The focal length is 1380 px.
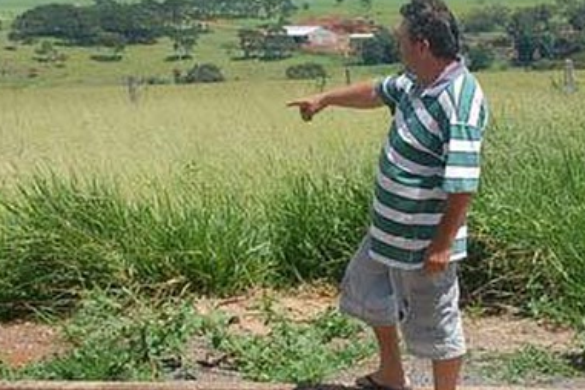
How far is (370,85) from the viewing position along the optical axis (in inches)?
218

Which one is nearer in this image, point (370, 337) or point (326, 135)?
point (370, 337)

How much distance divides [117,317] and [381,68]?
10131 millimetres

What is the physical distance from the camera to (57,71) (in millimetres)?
41811

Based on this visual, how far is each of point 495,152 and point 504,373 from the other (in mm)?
2691

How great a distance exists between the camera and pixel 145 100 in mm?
26755

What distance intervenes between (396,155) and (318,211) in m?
3.22

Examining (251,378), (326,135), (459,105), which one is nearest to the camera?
(459,105)

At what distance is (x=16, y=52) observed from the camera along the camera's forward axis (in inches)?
1723

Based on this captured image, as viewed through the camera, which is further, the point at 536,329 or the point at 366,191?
the point at 366,191

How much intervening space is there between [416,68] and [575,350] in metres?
2.09

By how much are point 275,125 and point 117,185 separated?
16.4 feet

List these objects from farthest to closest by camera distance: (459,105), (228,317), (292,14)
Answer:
(292,14)
(228,317)
(459,105)

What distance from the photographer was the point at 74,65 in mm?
41744

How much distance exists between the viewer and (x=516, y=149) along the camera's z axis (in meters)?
8.72

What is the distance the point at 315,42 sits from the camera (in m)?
12.9

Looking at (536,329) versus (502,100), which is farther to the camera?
(502,100)

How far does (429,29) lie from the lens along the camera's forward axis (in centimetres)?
505

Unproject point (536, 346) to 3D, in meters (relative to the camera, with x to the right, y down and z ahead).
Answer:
(1.21, 0.75, 6.77)

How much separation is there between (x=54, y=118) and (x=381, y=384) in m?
9.39

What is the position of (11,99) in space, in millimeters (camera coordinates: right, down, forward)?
(-5614, -1916, 27728)

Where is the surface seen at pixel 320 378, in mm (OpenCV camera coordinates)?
(123, 814, 6100)

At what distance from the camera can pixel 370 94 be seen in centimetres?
552
